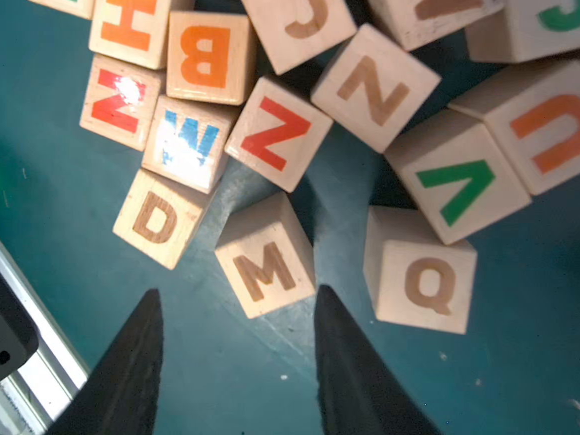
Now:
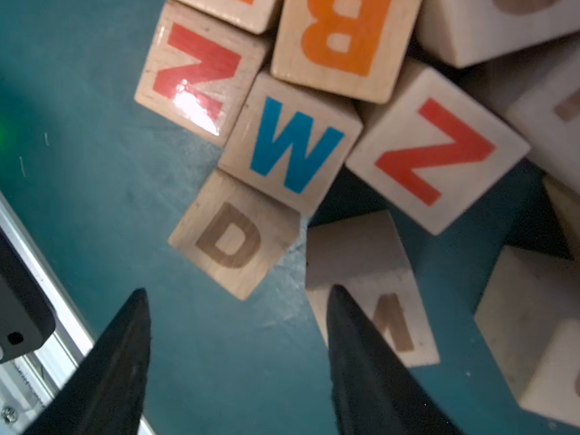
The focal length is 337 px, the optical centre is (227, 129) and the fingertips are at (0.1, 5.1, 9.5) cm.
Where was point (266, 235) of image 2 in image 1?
[180, 212]
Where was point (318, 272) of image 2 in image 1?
[225, 237]
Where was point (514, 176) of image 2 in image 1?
[356, 150]
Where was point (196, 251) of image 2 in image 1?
[133, 235]
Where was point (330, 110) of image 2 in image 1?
[207, 114]
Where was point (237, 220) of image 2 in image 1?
[158, 204]
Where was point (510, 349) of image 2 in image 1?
[374, 280]
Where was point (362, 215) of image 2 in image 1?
[269, 196]
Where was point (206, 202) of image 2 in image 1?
[136, 194]
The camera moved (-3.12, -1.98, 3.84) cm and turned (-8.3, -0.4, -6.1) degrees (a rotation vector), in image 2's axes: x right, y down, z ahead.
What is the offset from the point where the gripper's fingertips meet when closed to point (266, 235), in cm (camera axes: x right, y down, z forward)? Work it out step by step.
Match in image 1: (180, 212)
Lens distortion: small
With the camera's turn undone = (180, 212) rotated by (8.3, 0.4, 6.1) degrees = (178, 157)
Disparity in x = 178 - 266 = -88 px
Pixels from centre = 178 - 227 = -49 px
Depth = (focal length × move right - pixels from centre × move ahead) / disparity = (337 × (-3.12) - (-49) × 3.84) / (-88) = (-1051.44 - (-188.16)) / (-88) = -863.28 / (-88) = 9.8 cm
Right of the camera ≈ 1.1 cm
Down from the camera ≈ 2.9 cm
From the fingertips = (right, down, depth) - fingertips = (1.1, 2.9, 9.8) - (0.1, 5.1, 9.5) = (1.0, -2.2, 0.3) cm
Would the fingertips close on that exact spot? no
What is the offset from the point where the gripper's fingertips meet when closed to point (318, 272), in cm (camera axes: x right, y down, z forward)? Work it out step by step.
Match in image 1: (225, 237)
Lens distortion: small
With the camera's turn undone = (225, 237) rotated by (8.3, 0.4, 6.1) degrees = (219, 185)
Disparity in x = 219 - 318 = -99 px
Pixels from centre = 219 - 227 = -8 px
Depth = (focal length × move right - pixels from centre × move ahead) / disparity = (337 × (-3.12) - (-8) × 3.84) / (-99) = (-1051.44 - (-30.72)) / (-99) = -1020.72 / (-99) = 10.3 cm
Right of the camera ≈ 2.8 cm
Down from the camera ≈ 4.1 cm
From the fingertips = (right, down, depth) - fingertips = (2.8, 4.1, 10.3) - (0.1, 5.1, 9.5) = (2.7, -1.0, 0.8) cm
Would the fingertips close on that exact spot? maybe
